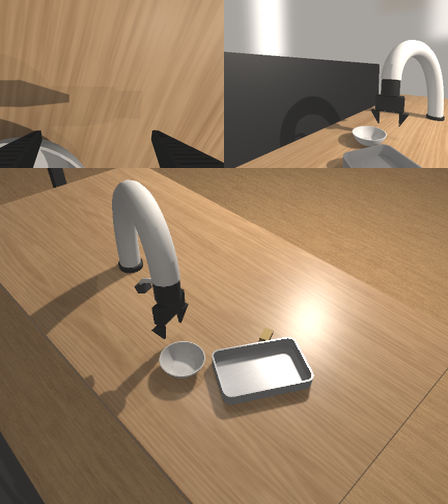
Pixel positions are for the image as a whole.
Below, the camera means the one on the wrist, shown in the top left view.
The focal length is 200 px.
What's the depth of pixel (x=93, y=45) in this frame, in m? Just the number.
0.165
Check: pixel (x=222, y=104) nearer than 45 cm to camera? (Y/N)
Y
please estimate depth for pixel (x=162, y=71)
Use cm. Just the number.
17.8
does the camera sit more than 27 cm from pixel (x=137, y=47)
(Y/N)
N
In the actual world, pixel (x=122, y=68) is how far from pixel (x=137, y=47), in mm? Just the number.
22
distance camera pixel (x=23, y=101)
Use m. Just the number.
0.180
